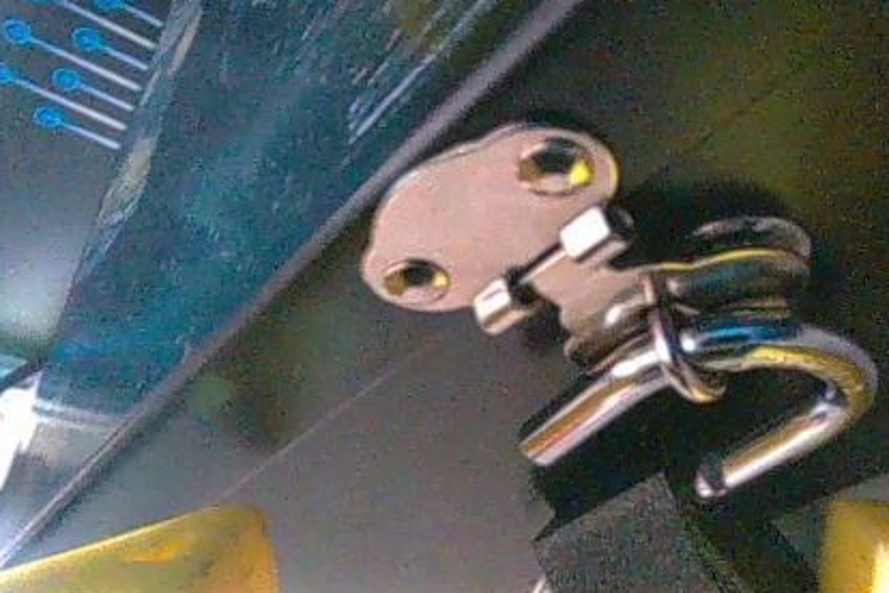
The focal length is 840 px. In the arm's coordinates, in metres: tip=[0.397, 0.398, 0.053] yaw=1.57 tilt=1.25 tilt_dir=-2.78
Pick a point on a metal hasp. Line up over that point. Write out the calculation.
Metal hasp: pixel (501, 226)
Spot straight below the gripper: (569, 553)
Error right in the image ≈ 0.026 m (as if seen from straight overhead; perspective puts the point's pixel left of the landing spot)
Error up in the image ≈ 0.016 m
Image right, in the arm's axes = (cos(yaw), sin(yaw)) = (cos(1.57), sin(1.57)) = (0.001, 1.000)
Image up, in the arm's axes = (-sin(yaw), cos(yaw)) = (-1.000, 0.001)
Move = error right × image right + error up × image up = 0.026 × (0.001, 1.000) + 0.016 × (-1.000, 0.001) = (-0.016, 0.026) m
Goal = tip + move = (0.397, 0.398) + (-0.016, 0.026) = (0.381, 0.424) m
Length of the move = √((-0.016)² + 0.026²) = 0.031 m
Lined up to begin with (within 0.02 m)? 0.031 ≥ 0.02, so no
